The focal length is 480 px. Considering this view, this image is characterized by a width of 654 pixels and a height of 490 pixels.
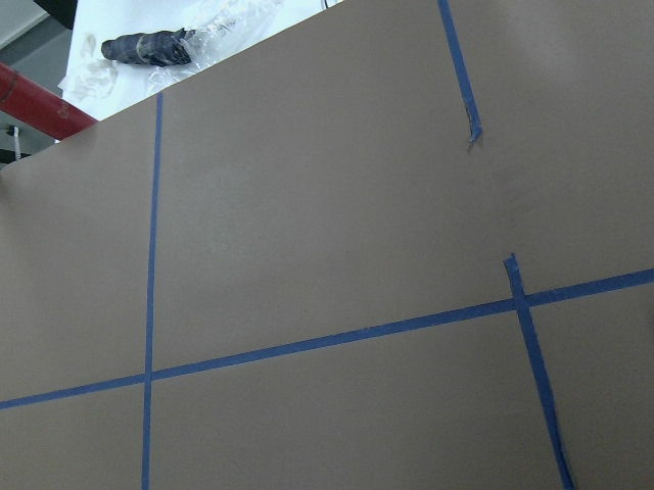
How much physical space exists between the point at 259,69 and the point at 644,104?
0.42m

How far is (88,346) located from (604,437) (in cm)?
56.1

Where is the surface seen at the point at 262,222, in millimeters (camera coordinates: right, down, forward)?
(-72, -29, 526)

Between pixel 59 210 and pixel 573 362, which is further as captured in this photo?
pixel 59 210

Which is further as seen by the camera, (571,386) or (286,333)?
(286,333)

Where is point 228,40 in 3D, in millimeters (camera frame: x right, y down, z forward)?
(-160, -336, 769)

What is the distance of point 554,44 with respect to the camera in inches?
16.97

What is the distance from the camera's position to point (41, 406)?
0.60 meters

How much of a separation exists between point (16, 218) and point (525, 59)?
0.76 m

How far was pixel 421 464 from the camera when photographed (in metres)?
0.38

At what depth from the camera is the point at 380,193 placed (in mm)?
469

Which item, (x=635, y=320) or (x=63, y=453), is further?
(x=63, y=453)

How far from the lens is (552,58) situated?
1.405 feet

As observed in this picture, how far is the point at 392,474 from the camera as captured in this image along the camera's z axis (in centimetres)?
38.9

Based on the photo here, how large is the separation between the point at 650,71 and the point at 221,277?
446 mm

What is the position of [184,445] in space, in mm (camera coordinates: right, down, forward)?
(-147, 204, 489)

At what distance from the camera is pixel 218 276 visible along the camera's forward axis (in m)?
0.53

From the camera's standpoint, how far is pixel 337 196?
1.610 ft

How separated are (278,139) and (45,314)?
411 mm

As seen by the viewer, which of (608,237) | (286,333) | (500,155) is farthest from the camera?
(286,333)

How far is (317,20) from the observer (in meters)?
0.58

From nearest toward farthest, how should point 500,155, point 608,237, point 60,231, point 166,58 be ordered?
point 608,237
point 500,155
point 60,231
point 166,58

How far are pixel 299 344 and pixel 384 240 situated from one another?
13.0 cm
